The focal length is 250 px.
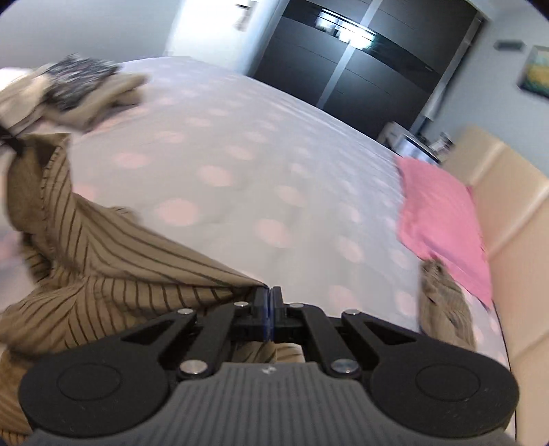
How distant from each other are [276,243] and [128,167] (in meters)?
0.329

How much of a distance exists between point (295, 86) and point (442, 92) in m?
1.566

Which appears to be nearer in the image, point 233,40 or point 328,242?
point 328,242

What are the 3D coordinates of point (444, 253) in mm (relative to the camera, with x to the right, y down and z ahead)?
(557, 86, 684)

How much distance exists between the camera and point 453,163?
4.533 feet

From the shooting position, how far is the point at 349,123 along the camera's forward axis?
2.405 m

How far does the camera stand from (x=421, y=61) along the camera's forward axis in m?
1.824

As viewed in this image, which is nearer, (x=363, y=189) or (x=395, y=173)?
(x=363, y=189)

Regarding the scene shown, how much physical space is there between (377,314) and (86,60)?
3.465ft

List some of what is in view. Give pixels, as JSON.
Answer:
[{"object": "striped garment", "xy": [113, 261]}]

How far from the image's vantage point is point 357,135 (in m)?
1.369

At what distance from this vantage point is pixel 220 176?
545 millimetres

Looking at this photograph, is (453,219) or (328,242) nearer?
(328,242)

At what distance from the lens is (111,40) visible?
1.351 metres

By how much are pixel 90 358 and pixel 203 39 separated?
283.8 centimetres

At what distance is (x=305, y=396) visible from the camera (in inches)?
1.81

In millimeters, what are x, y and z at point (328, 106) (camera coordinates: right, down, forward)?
(586, -1211, 2360)

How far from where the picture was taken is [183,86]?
879 mm
